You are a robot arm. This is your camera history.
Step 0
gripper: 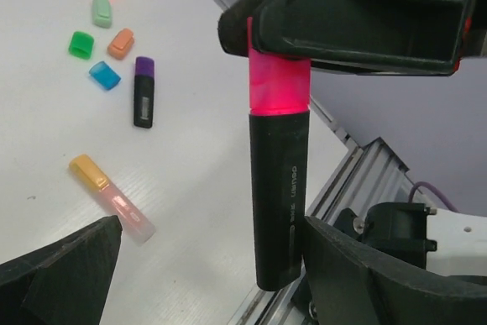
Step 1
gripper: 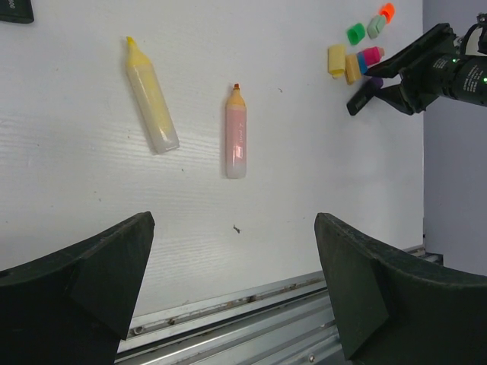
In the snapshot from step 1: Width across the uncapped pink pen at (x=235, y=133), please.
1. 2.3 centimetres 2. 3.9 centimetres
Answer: 1
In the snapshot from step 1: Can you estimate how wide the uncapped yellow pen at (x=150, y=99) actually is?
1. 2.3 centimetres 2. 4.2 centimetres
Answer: 1
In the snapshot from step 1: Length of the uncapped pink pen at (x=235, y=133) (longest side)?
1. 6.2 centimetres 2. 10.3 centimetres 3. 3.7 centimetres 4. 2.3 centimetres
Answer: 2
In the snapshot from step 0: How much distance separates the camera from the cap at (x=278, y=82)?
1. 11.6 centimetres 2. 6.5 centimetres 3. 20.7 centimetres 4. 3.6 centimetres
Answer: 1
